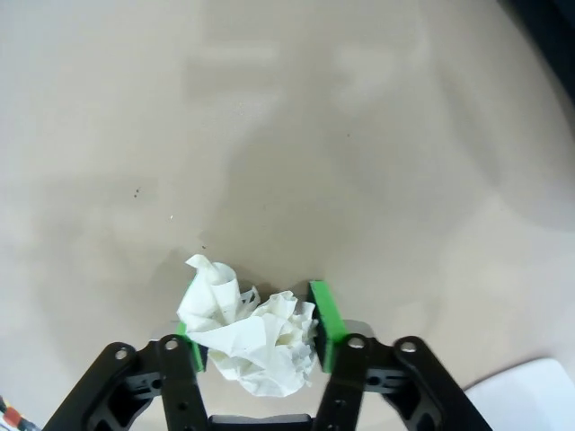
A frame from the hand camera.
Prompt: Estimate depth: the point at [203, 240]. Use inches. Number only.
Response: 5.3

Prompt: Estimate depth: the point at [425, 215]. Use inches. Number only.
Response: 5.1

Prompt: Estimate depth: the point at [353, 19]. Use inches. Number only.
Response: 3.8

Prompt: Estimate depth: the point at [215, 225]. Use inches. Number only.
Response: 5.2

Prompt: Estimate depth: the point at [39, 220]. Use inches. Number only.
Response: 5.2

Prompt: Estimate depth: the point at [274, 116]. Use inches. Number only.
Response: 4.4

